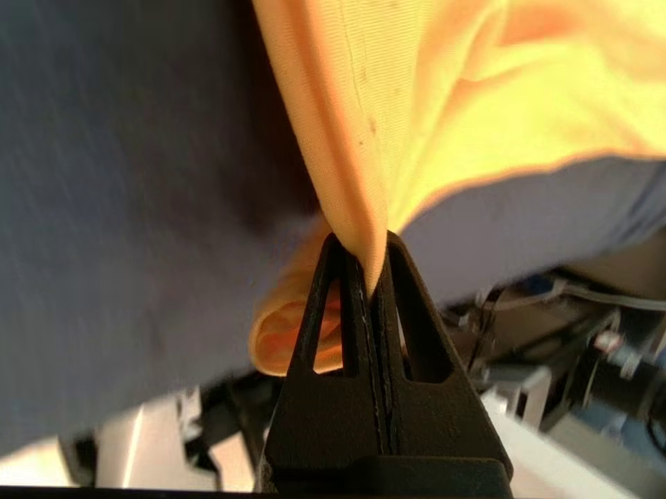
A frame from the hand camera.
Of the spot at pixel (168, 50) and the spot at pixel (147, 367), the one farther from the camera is the spot at pixel (147, 367).
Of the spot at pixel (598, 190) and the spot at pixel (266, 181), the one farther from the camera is the spot at pixel (598, 190).
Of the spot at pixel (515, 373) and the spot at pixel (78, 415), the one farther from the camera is the spot at pixel (515, 373).
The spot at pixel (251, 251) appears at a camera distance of 0.15 m.
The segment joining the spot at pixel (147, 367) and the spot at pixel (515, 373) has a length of 0.46 m.
